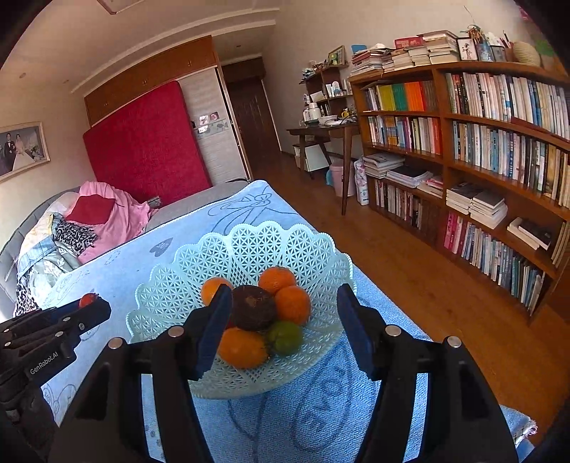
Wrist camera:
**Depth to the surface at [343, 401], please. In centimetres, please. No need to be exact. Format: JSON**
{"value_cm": 12}

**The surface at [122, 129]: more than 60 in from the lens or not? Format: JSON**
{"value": true}

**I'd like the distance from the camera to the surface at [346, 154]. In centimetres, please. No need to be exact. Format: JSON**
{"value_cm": 161}

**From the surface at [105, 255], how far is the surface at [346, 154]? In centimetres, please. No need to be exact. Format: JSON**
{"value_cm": 167}

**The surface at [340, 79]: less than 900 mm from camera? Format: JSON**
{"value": false}

